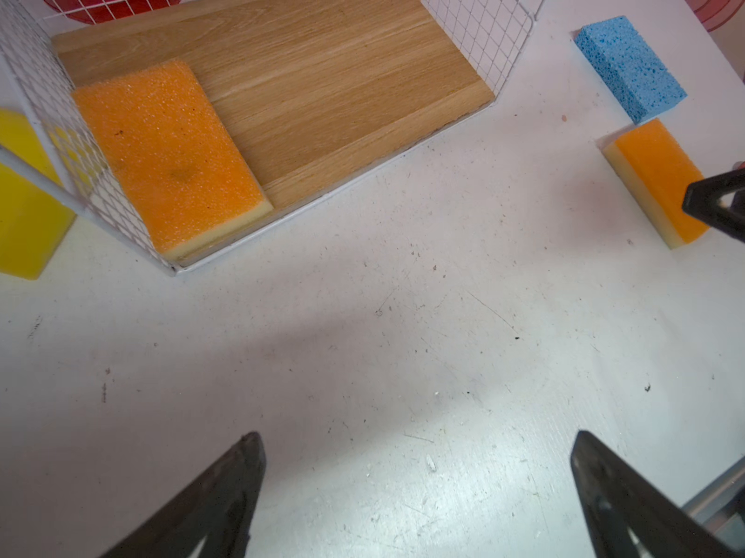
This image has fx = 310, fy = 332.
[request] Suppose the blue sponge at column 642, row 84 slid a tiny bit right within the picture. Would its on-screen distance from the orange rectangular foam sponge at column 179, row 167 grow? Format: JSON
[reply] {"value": "yes"}
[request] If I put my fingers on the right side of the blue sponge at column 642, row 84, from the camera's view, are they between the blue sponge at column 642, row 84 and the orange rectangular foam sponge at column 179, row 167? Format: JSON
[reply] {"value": "no"}
